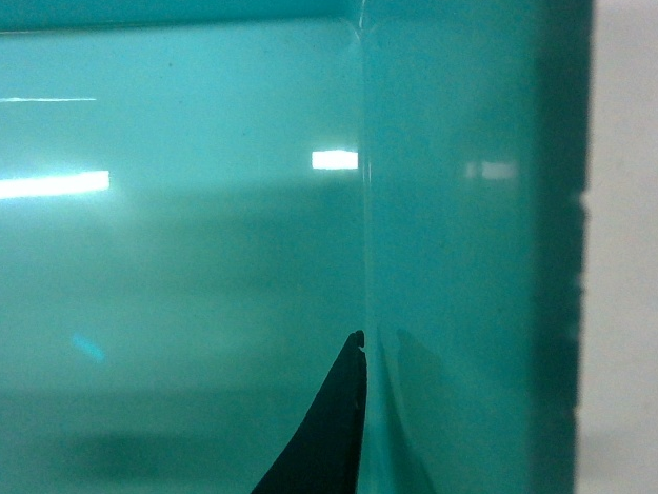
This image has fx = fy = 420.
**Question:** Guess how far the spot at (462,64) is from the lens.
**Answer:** Looks like 6.0cm.

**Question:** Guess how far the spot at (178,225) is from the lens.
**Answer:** Looks like 13.2cm.

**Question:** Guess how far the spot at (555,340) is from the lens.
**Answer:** Looks like 6.5cm.

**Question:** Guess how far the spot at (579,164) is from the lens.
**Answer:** Looks like 13.2cm.

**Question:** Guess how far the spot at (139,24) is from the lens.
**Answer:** Looks like 12.6cm.

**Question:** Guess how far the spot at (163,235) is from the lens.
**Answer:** Looks like 13.2cm.

